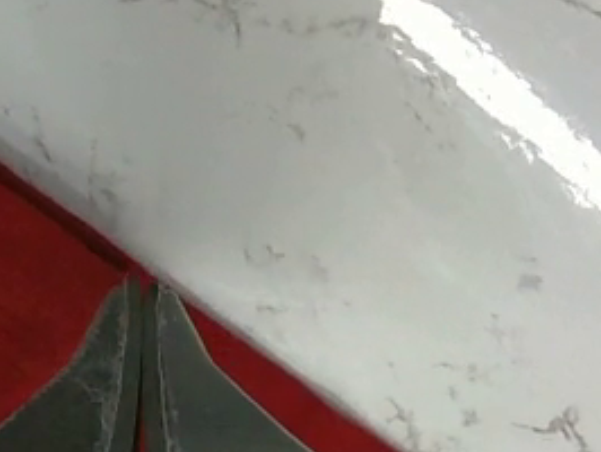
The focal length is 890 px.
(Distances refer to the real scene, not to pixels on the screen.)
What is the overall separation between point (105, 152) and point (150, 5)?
2.7 cm

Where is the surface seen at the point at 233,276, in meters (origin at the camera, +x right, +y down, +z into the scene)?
(-0.013, 0.009, 0.163)

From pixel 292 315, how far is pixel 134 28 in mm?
60

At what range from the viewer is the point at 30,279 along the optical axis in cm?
15.1

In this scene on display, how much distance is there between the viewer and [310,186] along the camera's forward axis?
0.157 meters

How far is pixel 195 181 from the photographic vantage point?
0.156 m

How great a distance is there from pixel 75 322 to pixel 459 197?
2.77 inches

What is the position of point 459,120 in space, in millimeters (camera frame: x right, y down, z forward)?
(26, -18, 153)

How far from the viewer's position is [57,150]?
0.501ft

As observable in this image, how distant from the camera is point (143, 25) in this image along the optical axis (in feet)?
0.477

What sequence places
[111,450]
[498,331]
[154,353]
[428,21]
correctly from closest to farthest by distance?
[111,450] < [154,353] < [428,21] < [498,331]

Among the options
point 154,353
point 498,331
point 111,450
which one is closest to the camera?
point 111,450

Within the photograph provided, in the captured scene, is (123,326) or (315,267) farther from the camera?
(315,267)

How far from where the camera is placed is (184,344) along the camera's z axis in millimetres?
116

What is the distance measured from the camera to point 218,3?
144 millimetres

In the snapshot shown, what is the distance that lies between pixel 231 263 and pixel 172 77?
36mm

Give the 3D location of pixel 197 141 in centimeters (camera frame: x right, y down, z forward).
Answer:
(-1.8, -1.5, 15.3)

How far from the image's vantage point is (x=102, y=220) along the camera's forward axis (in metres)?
0.158

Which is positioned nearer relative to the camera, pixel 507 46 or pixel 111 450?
pixel 111 450

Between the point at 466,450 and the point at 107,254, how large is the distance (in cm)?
7.8

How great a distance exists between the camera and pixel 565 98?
152 millimetres

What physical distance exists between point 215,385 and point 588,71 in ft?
0.282

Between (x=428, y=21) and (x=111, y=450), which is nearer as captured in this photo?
(x=111, y=450)
